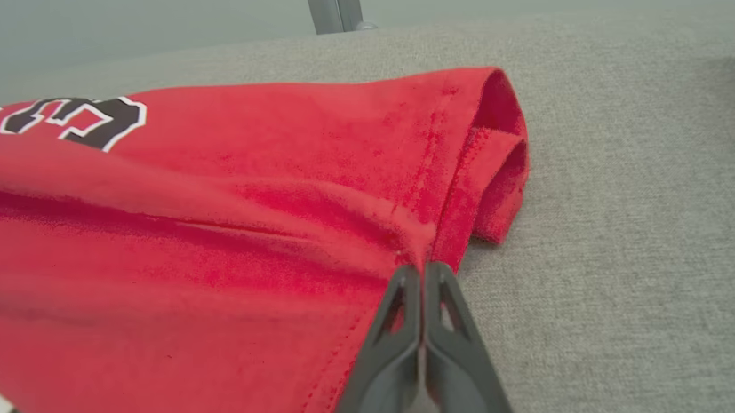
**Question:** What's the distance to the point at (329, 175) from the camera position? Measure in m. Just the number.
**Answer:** 0.17

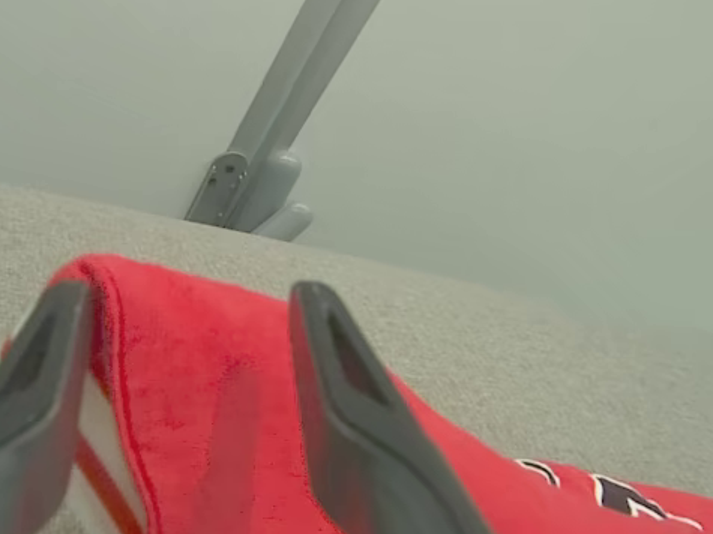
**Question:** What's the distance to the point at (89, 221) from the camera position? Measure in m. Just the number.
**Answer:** 0.32

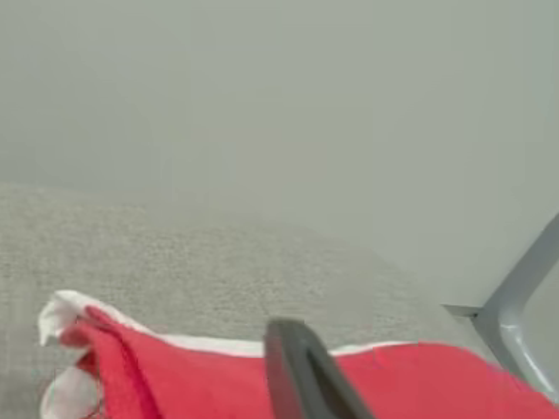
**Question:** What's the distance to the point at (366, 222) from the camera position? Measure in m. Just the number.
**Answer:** 0.80

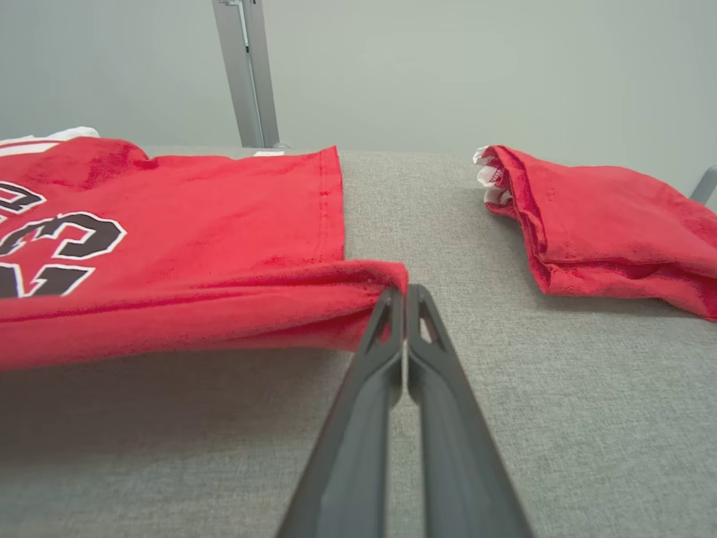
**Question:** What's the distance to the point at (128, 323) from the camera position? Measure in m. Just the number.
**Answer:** 0.11

